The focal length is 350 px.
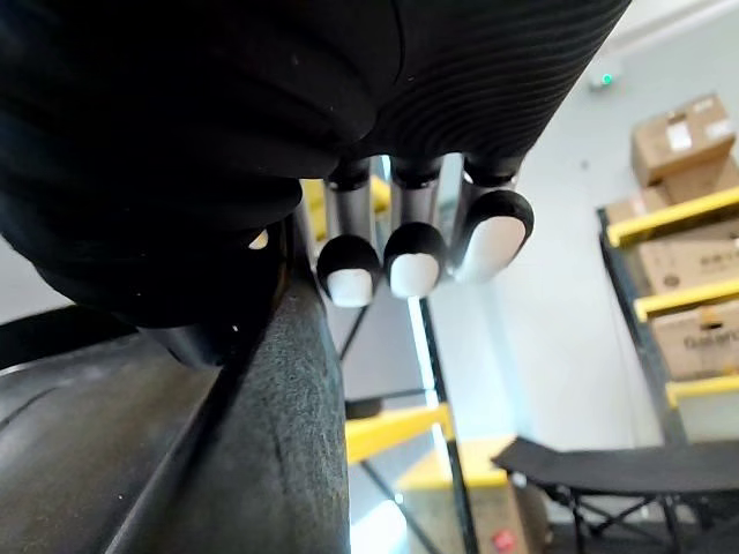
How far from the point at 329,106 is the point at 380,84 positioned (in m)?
0.011

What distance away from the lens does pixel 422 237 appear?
124 millimetres

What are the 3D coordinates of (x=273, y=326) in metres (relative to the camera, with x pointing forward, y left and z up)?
(0.073, 0.018, -0.007)

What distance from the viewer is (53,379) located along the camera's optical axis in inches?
8.44

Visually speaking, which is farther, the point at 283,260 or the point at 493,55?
the point at 283,260

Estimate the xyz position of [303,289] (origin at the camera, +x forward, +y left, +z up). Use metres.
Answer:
(0.092, 0.015, 0.001)

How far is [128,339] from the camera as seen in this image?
0.524ft

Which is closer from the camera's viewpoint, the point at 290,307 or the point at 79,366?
the point at 290,307

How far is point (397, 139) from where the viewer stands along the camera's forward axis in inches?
3.26

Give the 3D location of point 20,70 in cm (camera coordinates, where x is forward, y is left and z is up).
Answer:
(4.1, 4.1, 2.6)

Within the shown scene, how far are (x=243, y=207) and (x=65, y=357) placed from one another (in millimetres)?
234

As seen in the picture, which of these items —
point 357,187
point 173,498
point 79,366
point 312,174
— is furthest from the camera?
point 79,366

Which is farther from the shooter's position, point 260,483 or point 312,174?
point 312,174

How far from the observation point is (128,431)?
0.121m

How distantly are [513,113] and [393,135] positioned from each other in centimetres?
2.6

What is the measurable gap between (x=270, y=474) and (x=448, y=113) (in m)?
0.078

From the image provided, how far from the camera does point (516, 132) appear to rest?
8.2 cm

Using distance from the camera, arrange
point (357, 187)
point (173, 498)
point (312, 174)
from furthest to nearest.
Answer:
1. point (357, 187)
2. point (312, 174)
3. point (173, 498)

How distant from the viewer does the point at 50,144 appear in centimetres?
4.7

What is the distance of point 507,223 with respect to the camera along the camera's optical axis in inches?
4.36

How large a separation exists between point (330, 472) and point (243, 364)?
2.8 centimetres

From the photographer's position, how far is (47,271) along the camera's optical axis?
0.216ft

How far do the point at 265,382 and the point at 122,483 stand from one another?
0.075 metres
